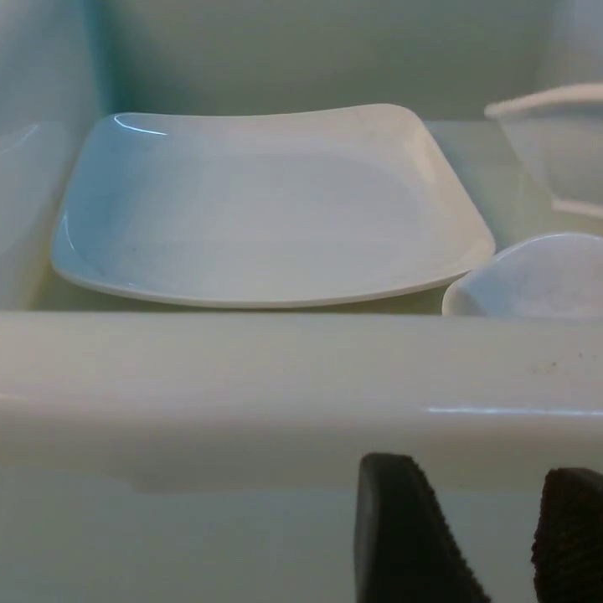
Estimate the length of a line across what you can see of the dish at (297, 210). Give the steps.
Real span: about 24.0 cm
Edge pixels: (59, 216), (470, 201)
Apparent span = sqrt((470 - 59)^2 + (216 - 201)^2) = 411 px
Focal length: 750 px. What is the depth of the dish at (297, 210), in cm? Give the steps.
Depth = focal length * real span / apparent span = 750 * 24.0 / 411 = 43.8 cm
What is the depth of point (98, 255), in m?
0.413
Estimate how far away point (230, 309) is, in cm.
37.0
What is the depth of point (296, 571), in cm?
17.8
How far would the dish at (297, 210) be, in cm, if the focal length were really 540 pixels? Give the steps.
Depth = focal length * real span / apparent span = 540 * 24.0 / 411 = 31.5 cm
